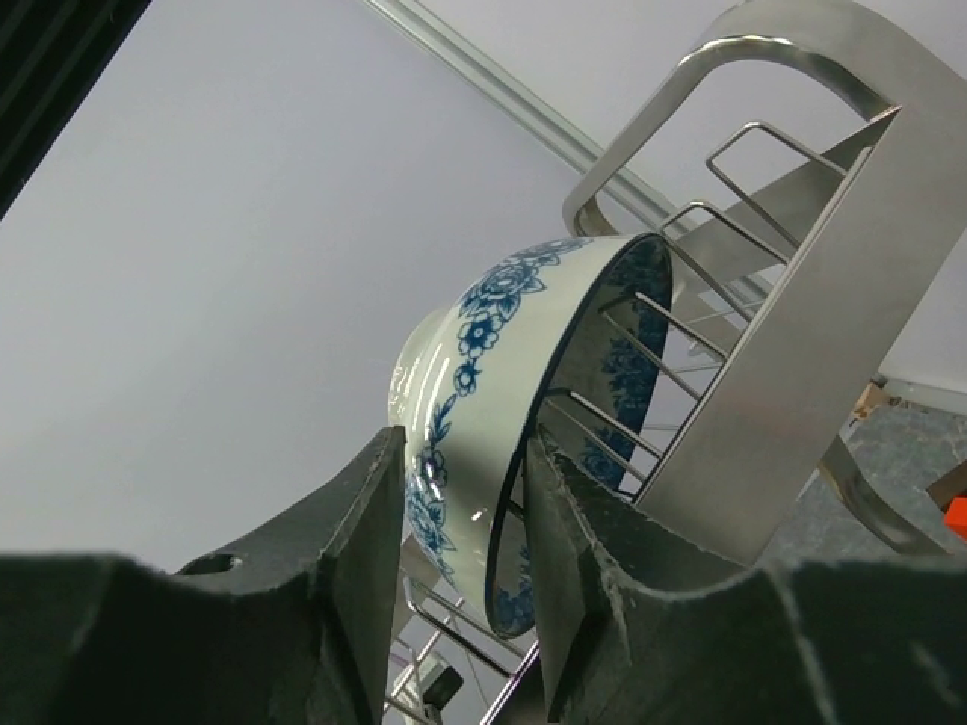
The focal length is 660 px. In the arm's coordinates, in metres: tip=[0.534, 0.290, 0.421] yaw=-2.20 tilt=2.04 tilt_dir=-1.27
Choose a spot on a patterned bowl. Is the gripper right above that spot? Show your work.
Patterned bowl: at (523, 343)
Going straight down, the gripper lands at: (462, 437)
Gap right in the picture ≈ 0.025 m
Gap up in the picture ≈ -0.003 m
Picture right, in the arm's axes = (cos(yaw), sin(yaw)) = (cos(-2.20), sin(-2.20)) = (-0.589, -0.808)
Picture up, in the arm's axes = (-sin(yaw), cos(yaw)) = (0.808, -0.589)
Move = gap right × picture right + gap up × picture up = 0.025 × (-0.589, -0.808) + (-0.003) × (0.808, -0.589) = (-0.017, -0.018) m
New position = tip + move = (0.534, 0.290) + (-0.017, -0.018) = (0.517, 0.272) m
Length of the move = √((-0.017)² + (-0.018)²) = 0.025 m
Lined up (within 0.02 m)? 0.025 ≥ 0.02, so no
